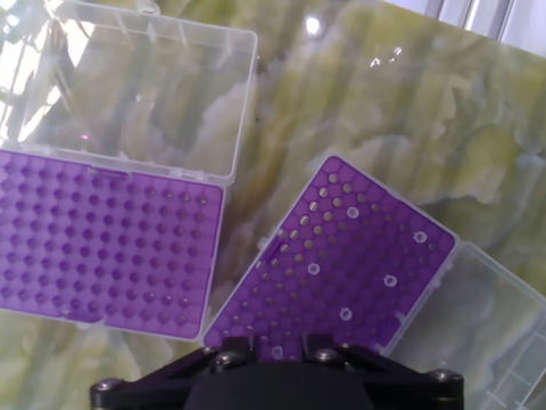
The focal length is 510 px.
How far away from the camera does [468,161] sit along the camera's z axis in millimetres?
307

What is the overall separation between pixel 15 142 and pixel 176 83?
102 mm

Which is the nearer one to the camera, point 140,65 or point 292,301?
point 292,301

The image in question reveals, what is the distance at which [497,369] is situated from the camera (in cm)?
30.6

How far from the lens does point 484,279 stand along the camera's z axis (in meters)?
0.306

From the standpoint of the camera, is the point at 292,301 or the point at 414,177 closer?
the point at 292,301

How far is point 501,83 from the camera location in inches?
12.06

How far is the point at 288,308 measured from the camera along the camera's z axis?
26.5cm

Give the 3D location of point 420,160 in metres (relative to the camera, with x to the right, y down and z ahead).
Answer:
(0.089, -0.027, 0.307)

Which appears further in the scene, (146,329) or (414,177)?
(414,177)

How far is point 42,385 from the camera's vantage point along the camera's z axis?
1.019 ft

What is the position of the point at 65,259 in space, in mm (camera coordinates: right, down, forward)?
(-105, 27, 265)

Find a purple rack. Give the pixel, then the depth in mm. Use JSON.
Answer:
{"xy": [357, 256], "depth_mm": 263}

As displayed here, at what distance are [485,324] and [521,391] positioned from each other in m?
0.045

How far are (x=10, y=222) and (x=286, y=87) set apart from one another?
167mm

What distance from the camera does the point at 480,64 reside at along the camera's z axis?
12.06 inches

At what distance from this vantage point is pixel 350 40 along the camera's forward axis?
0.307m

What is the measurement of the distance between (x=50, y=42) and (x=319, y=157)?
0.569 ft
